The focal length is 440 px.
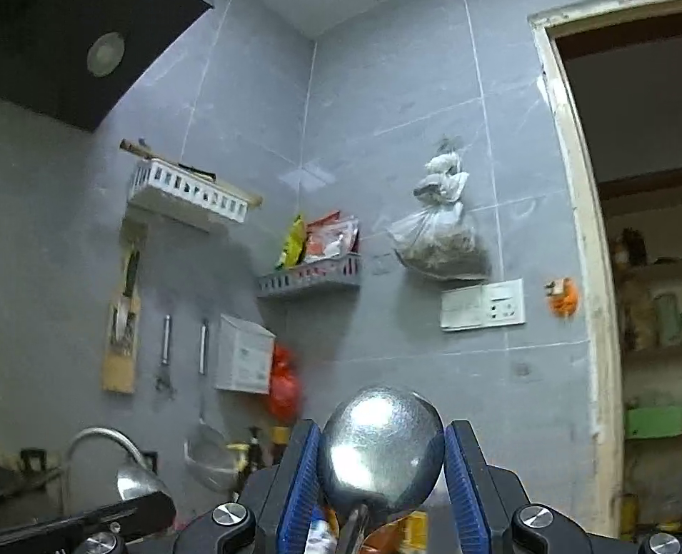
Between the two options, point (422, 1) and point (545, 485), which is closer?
point (545, 485)

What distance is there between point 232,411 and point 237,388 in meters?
0.093

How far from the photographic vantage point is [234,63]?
116.6 centimetres

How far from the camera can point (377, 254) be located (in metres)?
1.030

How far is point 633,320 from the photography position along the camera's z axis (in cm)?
166.6

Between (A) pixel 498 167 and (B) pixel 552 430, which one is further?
(A) pixel 498 167

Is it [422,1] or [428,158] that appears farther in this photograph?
[422,1]

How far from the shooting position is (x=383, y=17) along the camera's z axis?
127.9 cm

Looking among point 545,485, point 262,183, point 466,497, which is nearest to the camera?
point 466,497

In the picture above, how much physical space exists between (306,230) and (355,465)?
103.9 cm

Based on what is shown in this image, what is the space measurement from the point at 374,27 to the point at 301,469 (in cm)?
148.6

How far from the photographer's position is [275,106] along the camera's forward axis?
1.278 metres

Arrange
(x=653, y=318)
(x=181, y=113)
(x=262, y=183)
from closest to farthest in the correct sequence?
(x=181, y=113), (x=262, y=183), (x=653, y=318)

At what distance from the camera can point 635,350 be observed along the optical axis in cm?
159.8

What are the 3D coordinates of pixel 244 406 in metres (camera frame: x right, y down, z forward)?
(-0.235, 0.305, 1.004)

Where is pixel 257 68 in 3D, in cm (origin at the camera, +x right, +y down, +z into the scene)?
(-26.6, -64.6, 123.9)

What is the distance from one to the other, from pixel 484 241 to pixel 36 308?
0.888 m

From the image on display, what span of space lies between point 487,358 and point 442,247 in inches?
8.98

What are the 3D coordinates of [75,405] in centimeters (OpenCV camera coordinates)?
(-50.6, 22.6, 69.3)

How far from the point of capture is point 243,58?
119.3 centimetres

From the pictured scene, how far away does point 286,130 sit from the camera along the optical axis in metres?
1.293

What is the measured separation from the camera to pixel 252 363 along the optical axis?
3.155ft

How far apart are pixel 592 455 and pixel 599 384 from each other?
12.6 centimetres
